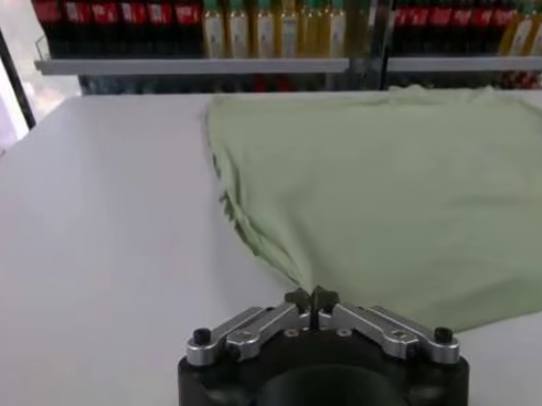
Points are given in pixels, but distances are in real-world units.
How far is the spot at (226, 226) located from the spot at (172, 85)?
~97.9 cm
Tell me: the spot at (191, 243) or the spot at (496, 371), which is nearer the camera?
the spot at (496, 371)
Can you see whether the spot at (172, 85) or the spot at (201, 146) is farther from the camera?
the spot at (172, 85)
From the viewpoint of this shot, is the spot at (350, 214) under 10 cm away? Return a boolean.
false
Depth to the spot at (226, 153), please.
~37.8 cm
